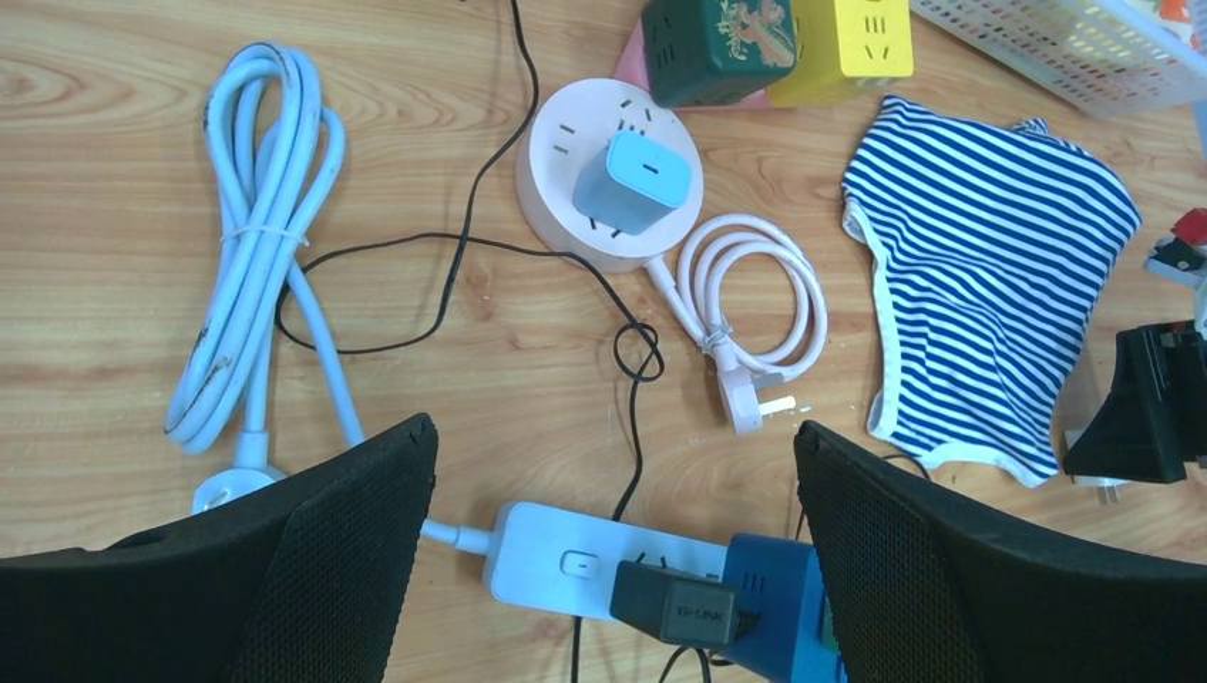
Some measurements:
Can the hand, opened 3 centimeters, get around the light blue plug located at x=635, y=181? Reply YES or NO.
NO.

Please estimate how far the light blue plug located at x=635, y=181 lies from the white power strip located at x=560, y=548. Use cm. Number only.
16.8

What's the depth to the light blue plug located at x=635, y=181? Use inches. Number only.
10.8

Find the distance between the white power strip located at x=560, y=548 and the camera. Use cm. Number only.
27.6

